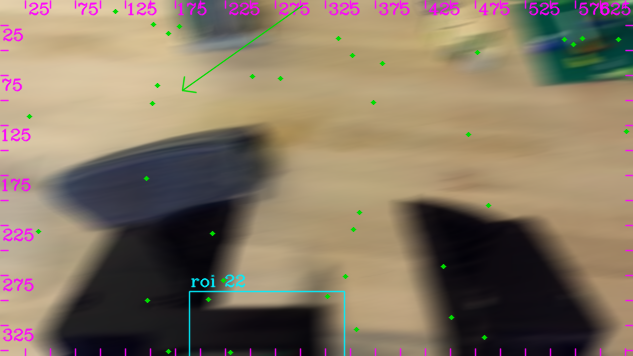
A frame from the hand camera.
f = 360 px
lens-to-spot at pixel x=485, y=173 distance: 0.457m
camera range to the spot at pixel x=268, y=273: 0.418m
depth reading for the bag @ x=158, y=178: 0.400m
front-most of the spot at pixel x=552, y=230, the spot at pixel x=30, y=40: The spot at pixel x=552, y=230
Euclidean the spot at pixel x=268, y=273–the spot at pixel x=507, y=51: 0.465m
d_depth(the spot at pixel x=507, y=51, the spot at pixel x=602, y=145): 0.071m
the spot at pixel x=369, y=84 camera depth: 0.524m
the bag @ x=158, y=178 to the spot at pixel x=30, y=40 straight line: 0.422m
